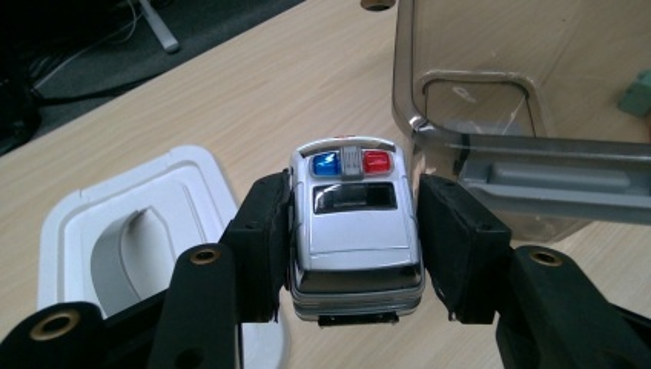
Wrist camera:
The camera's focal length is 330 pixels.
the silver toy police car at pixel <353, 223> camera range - 9 cm
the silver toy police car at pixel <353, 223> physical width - 3 cm
